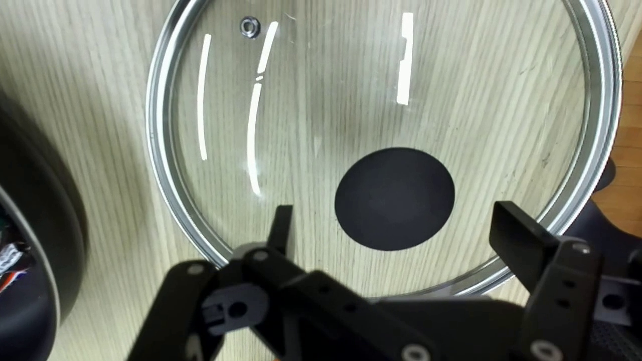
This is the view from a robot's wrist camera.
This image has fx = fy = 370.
Question: How wide is the round knob, for grasping purposes, in inches? Round it. Reply in plain English.
Answer: I'd say 2 inches.

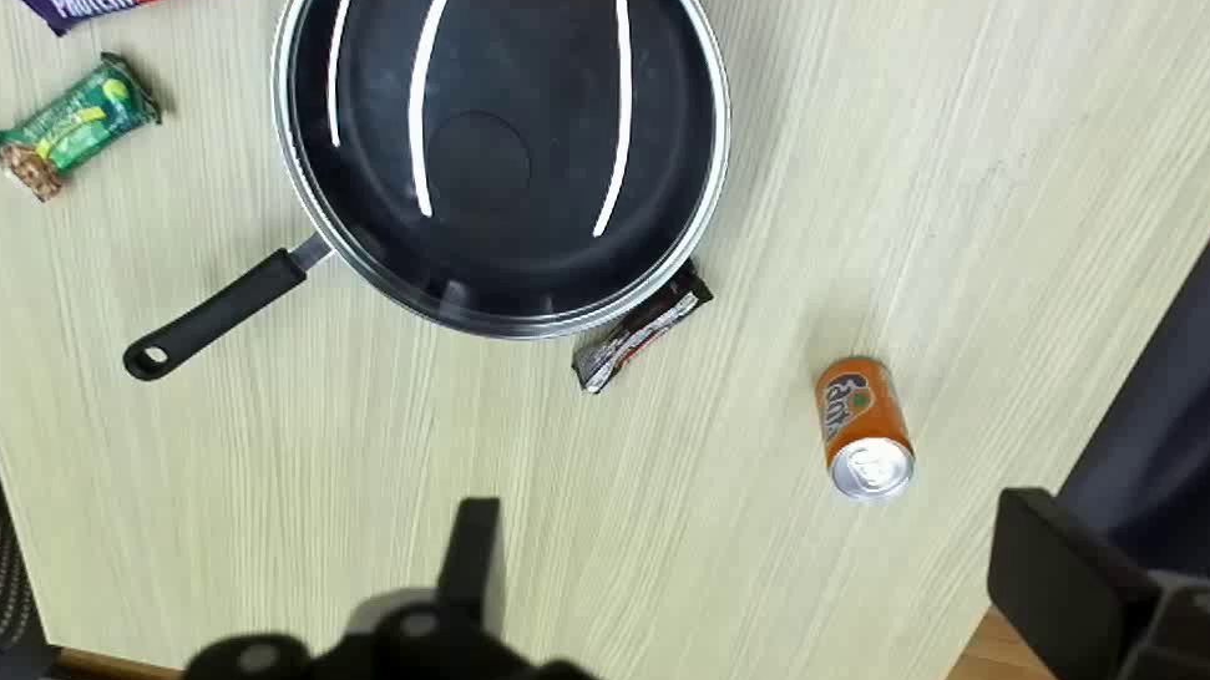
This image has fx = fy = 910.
Question: How wide is the orange soda can, for grasping purposes, in inches? Round it. Reply in plain English.
Answer: I'd say 2 inches.

